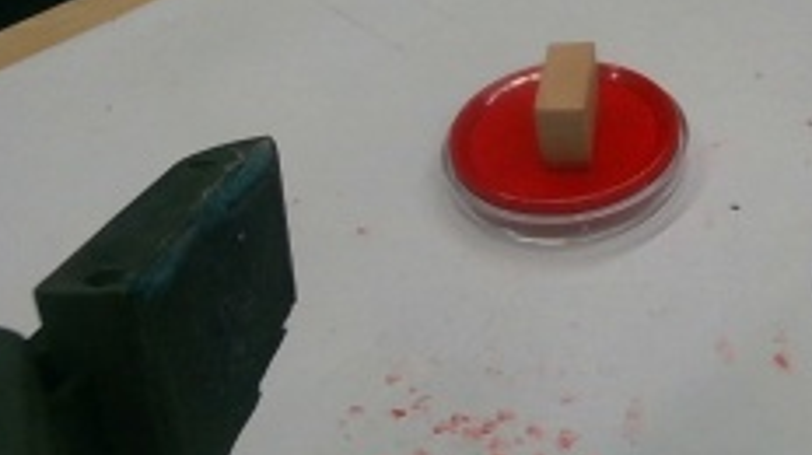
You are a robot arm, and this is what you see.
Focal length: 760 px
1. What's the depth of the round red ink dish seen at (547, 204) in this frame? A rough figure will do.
23 cm
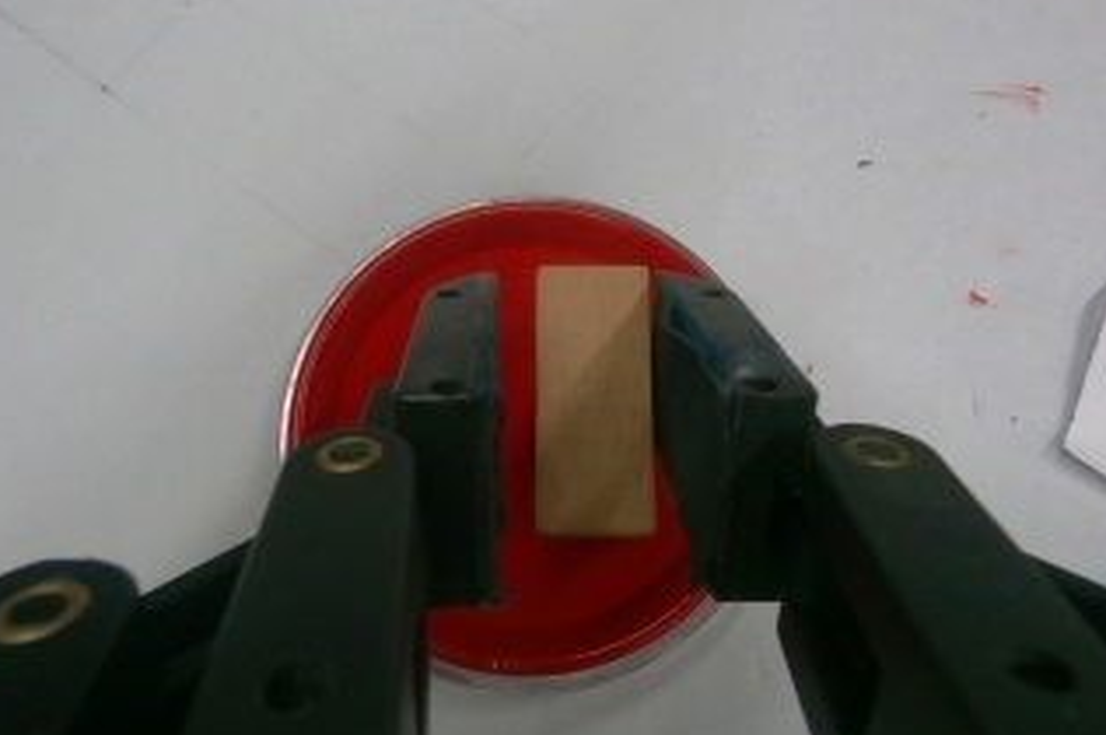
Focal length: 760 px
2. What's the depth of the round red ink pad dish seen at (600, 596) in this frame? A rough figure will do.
12 cm
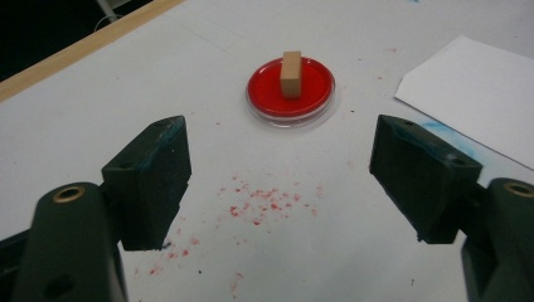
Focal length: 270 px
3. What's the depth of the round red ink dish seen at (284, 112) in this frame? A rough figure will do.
23 cm
